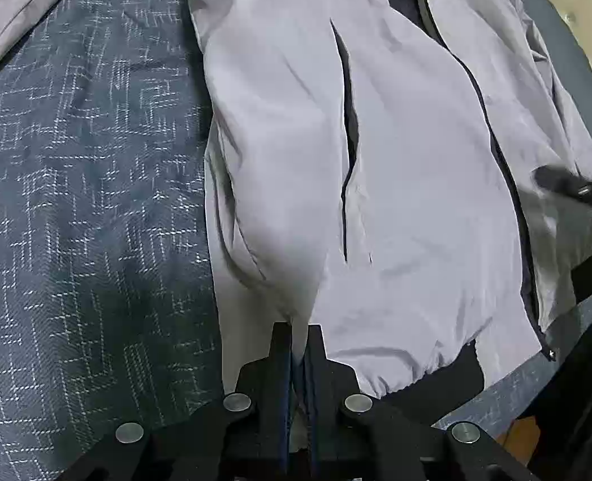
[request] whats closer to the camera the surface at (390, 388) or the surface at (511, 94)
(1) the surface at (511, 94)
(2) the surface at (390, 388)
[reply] 2
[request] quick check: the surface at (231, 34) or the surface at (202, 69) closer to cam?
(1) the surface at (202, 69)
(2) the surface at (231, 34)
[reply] 2
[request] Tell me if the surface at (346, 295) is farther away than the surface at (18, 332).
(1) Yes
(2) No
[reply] 1
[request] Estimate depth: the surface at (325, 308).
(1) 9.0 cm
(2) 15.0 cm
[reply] 2
